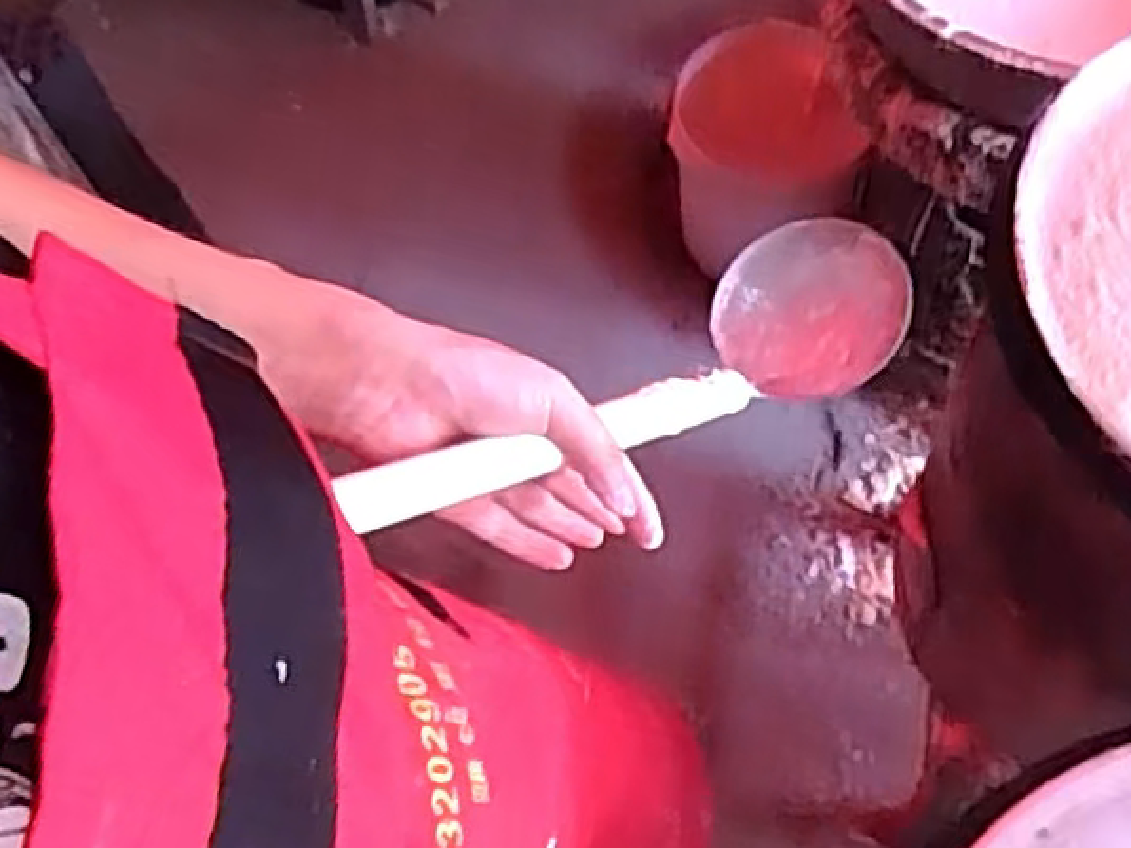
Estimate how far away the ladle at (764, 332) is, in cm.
51.5
